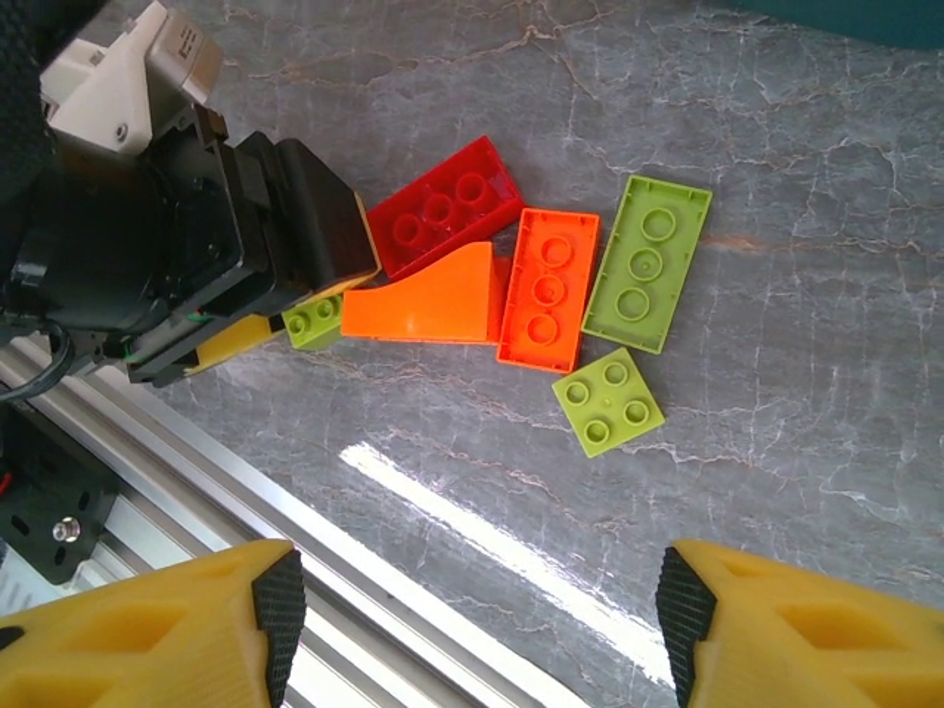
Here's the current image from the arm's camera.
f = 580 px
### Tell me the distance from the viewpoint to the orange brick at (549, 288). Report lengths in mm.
234 mm.

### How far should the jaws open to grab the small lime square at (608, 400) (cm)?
3.1 cm.

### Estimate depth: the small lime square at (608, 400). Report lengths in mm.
216 mm.

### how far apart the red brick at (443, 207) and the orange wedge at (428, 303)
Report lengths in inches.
1.7 in.

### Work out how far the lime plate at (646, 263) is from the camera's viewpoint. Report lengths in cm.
22.3 cm.

